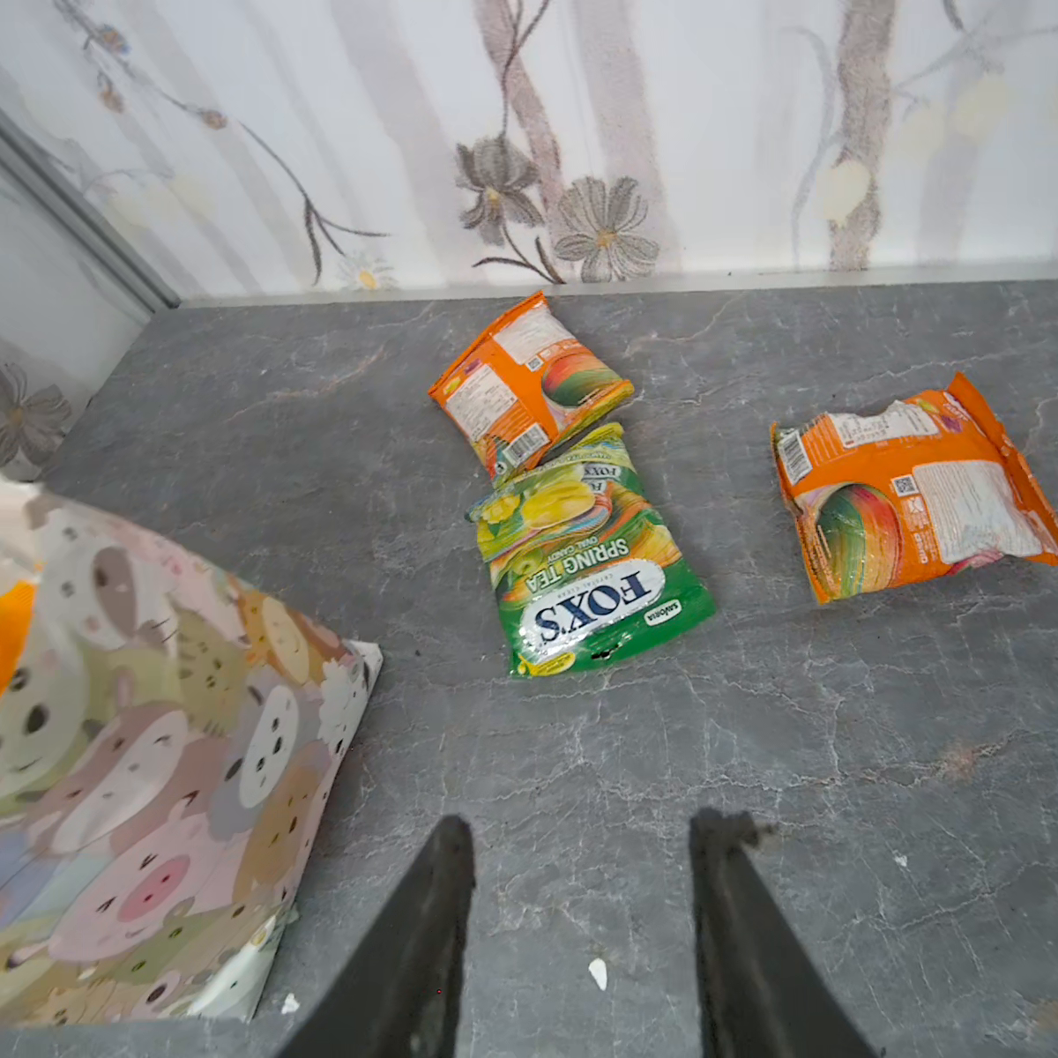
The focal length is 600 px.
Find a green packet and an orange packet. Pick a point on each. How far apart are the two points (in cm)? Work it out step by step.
Green packet: at (589, 567), depth ≈ 38.7 cm
Orange packet: at (530, 384), depth ≈ 48.0 cm
Difference in the image plane ≈ 13.6 cm
Depth difference = 48.0 - 38.7 = 9.3 cm
Distance = √(difference in the image plane² + depth difference²) = √(13.6² + 9.3²) = 16.5 cm
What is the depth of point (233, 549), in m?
0.52
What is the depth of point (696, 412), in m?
0.47
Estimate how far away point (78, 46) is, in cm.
53.1
